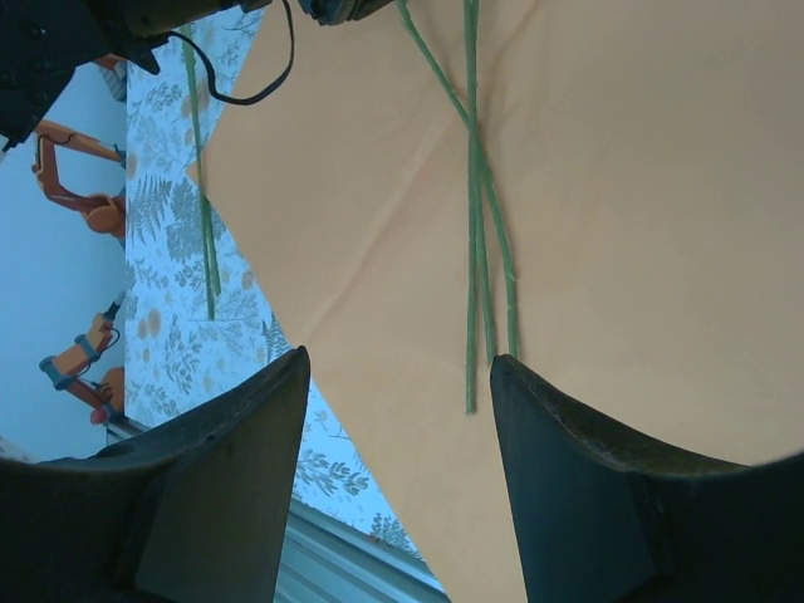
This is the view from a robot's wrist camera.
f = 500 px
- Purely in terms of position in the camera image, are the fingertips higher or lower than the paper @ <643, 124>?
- Lower.
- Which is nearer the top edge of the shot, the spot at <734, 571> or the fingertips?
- The fingertips.
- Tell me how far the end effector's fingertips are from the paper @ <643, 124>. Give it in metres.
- 0.213 m.
